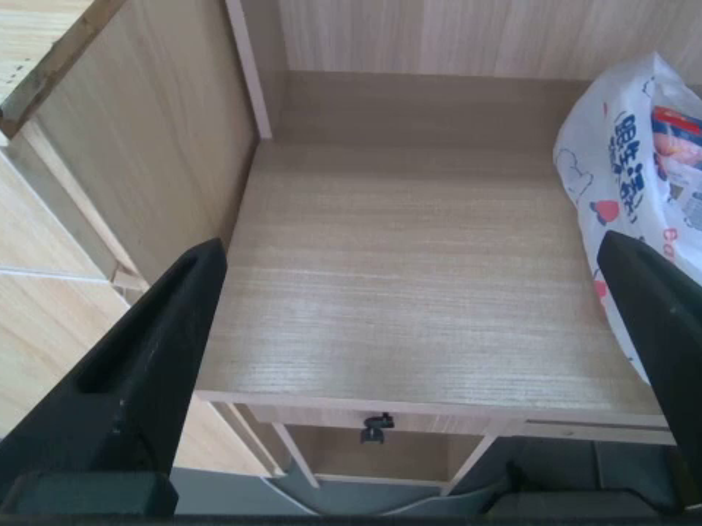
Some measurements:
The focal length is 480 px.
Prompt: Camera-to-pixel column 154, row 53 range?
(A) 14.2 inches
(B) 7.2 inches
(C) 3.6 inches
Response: A

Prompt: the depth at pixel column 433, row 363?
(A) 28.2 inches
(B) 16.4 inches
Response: B

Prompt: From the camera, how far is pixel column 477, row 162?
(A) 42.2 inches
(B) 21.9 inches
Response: B

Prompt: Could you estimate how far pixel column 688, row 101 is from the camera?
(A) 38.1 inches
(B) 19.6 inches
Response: B

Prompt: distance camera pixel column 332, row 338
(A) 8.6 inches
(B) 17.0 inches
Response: B

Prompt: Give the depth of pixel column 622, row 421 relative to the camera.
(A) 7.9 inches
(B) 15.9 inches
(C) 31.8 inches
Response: B

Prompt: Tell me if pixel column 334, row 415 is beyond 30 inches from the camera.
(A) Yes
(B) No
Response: B

